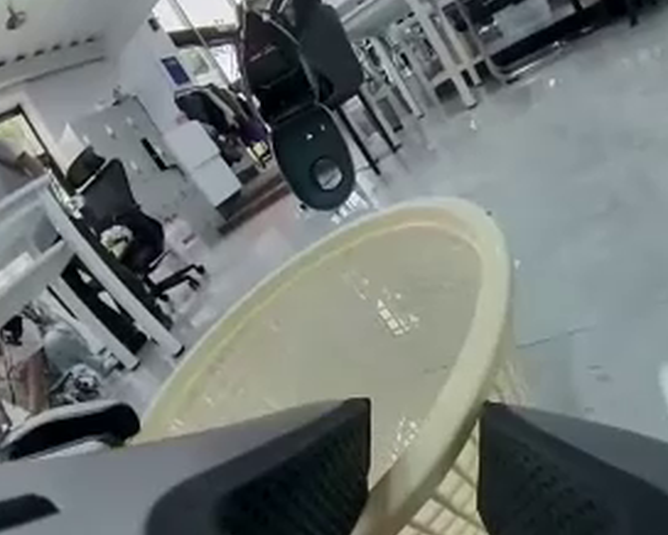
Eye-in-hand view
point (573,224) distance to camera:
0.5 meters
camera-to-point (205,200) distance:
4.3 meters
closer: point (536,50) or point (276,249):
Point (276,249)
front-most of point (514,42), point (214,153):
Point (514,42)
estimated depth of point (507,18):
2.1 meters
